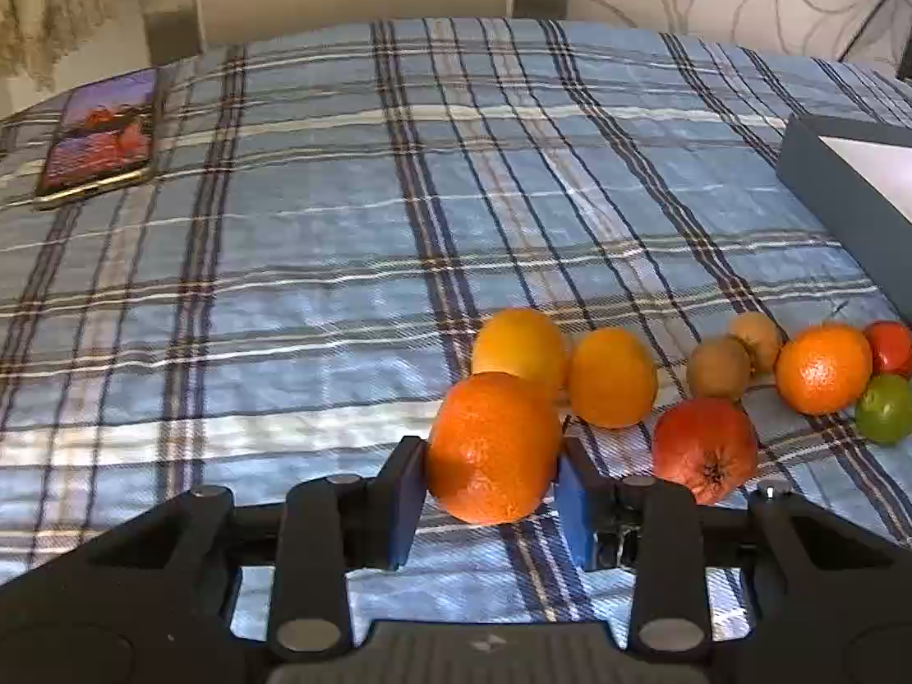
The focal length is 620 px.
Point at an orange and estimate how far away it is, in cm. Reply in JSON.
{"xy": [495, 440], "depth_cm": 13.6}
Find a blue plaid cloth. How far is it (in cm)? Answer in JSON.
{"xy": [253, 317], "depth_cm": 22.7}
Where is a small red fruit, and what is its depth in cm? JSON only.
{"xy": [896, 354], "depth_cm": 20.6}
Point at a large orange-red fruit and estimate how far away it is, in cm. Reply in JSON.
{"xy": [705, 440], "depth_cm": 16.8}
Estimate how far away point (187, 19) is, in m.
0.448
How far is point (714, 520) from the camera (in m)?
0.093
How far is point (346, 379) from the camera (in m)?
0.210
